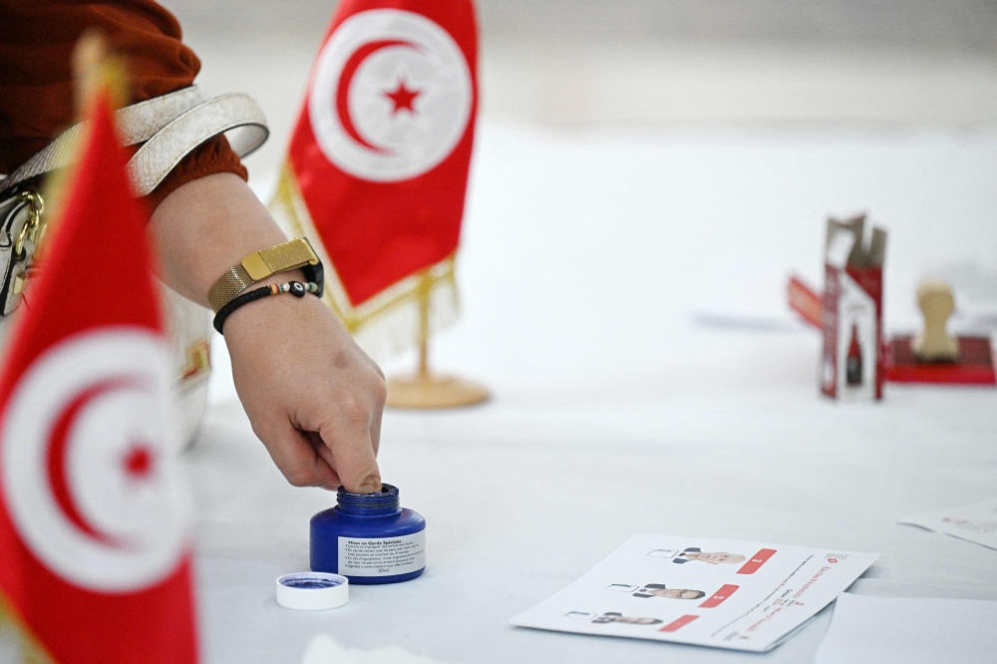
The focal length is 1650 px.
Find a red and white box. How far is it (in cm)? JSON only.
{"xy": [852, 312], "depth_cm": 121.3}
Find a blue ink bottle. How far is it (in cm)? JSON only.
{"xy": [369, 538], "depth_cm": 78.2}
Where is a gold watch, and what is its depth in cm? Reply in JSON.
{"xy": [266, 269], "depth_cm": 79.2}
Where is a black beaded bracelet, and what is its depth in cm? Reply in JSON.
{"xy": [261, 294], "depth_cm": 78.8}
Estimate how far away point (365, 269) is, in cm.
124.2
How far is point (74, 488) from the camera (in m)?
0.55
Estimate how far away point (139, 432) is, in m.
0.56
